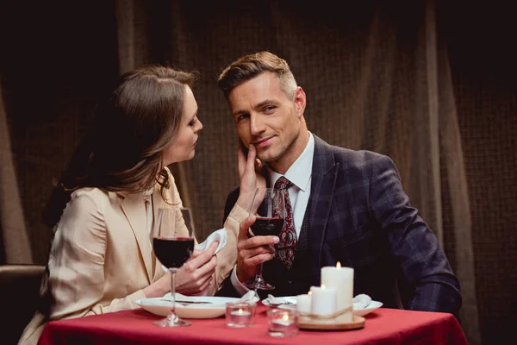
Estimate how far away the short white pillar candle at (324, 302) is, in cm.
234.1
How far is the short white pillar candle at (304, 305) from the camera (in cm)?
239.4
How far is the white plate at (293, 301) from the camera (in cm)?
249.6
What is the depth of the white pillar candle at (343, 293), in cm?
235.6
